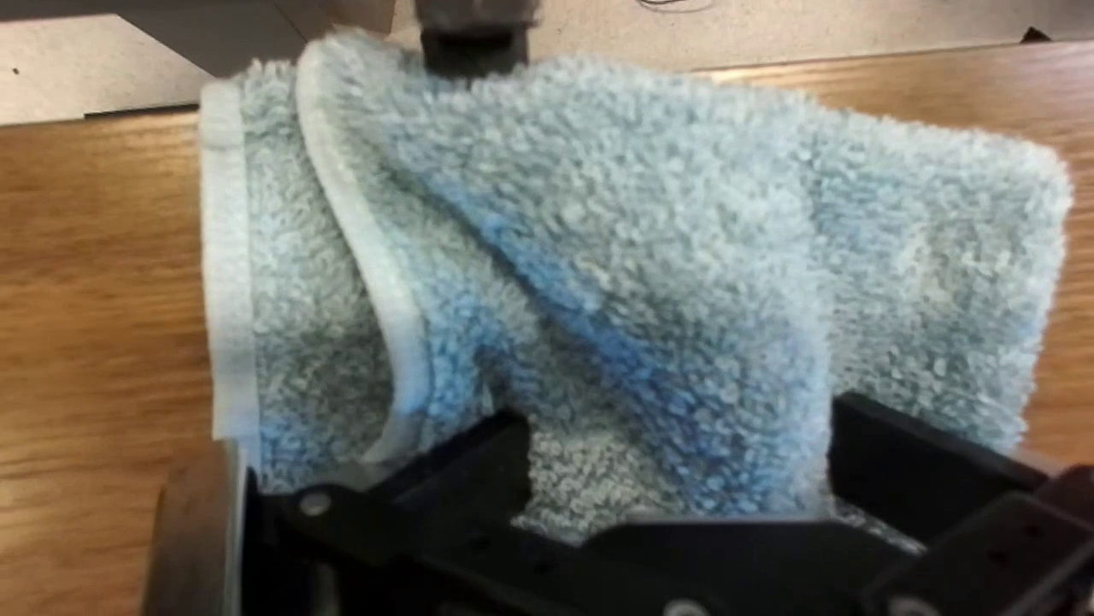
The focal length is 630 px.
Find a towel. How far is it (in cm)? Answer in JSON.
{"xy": [640, 189], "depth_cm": 11.9}
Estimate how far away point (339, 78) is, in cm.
12.4
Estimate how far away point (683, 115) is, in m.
0.12
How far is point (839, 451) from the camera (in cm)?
13.0
